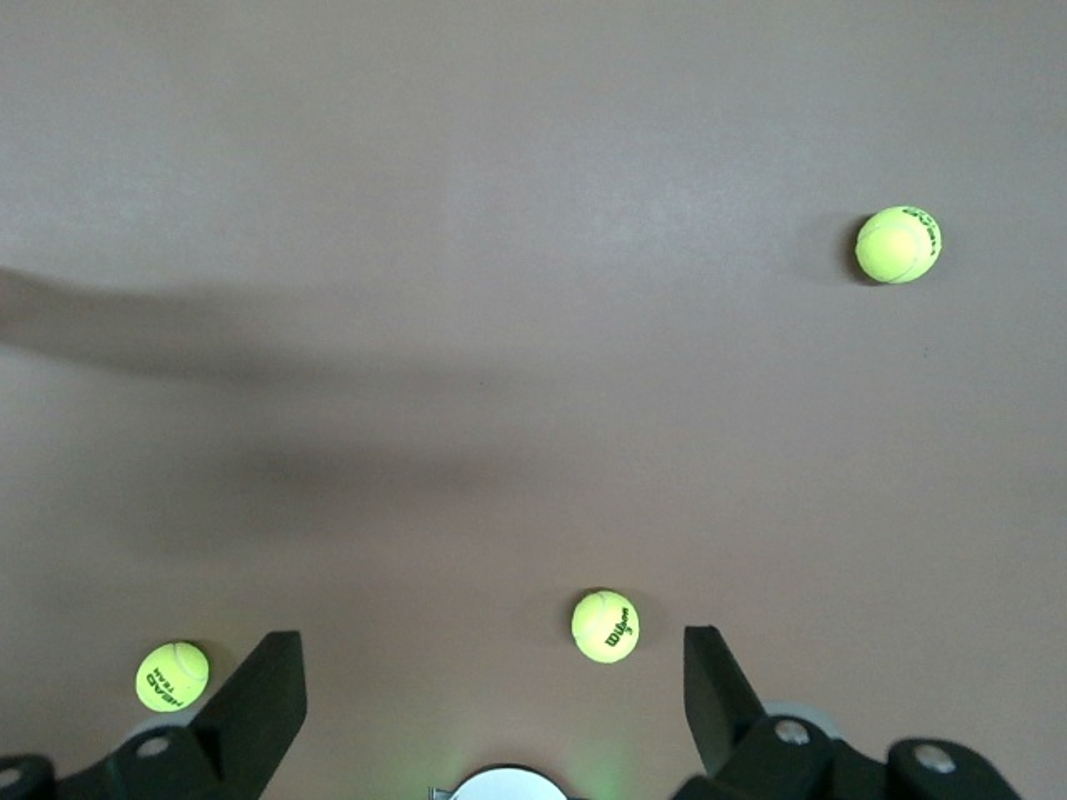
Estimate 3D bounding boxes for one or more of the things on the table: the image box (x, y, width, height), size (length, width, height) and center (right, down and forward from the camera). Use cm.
yellow tennis ball: [855, 207, 87, 76]; [6.2, 6.0, 6.0]; [31.8, -13.8, 57.4] cm
yellow tennis ball: [572, 590, 68, 73]; [6.2, 5.6, 6.2]; [7.1, 22.3, 65.3] cm

